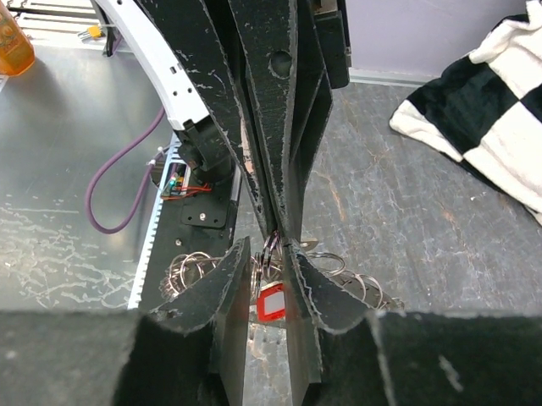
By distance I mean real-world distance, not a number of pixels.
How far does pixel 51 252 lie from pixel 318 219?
1.316 feet

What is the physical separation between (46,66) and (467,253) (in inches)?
32.13

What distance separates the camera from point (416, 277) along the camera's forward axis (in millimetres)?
533

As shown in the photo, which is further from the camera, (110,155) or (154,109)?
(154,109)

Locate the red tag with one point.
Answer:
(270, 301)

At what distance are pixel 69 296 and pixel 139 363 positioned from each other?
55.7 cm

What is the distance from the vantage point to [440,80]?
62.9 cm

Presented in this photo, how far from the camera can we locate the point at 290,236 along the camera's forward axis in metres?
0.159

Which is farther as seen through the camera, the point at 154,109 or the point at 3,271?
the point at 154,109

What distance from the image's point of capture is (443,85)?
24.70 inches

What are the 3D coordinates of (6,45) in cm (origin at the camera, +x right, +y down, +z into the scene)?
(-45.9, -27.4, 62.9)

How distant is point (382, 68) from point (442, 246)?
0.381m

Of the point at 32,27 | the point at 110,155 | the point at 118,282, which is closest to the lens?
the point at 118,282

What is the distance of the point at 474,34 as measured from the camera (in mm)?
667

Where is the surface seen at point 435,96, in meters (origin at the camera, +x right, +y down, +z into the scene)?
(0.288, -0.187, 0.638)

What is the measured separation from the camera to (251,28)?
0.382 ft

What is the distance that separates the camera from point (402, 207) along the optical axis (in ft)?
1.908

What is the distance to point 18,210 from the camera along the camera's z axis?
0.563 meters
